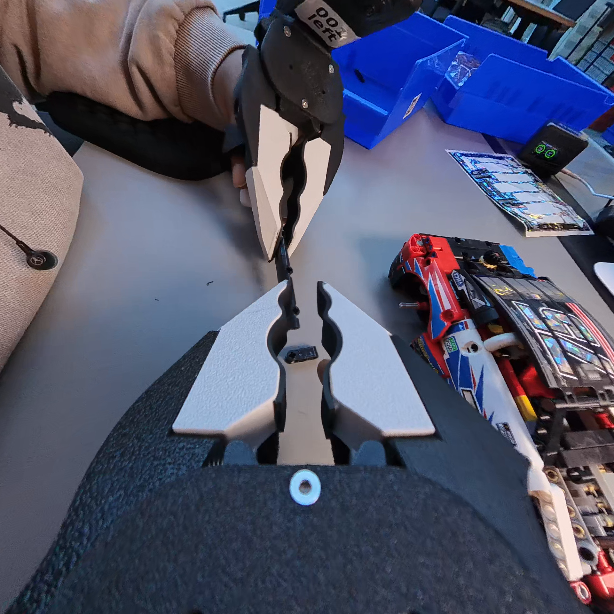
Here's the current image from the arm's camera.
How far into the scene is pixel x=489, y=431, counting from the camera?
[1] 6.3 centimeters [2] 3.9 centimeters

[1]

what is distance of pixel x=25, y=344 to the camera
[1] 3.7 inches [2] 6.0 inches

[2]

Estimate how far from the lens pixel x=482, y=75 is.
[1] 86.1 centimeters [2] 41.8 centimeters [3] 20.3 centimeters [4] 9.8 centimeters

[2]

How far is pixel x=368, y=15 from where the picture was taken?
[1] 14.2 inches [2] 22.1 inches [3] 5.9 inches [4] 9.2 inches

[3]

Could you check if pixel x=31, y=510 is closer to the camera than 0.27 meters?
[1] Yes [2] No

[1]

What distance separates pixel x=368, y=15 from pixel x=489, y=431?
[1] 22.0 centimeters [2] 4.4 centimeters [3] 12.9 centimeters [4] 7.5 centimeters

[1]

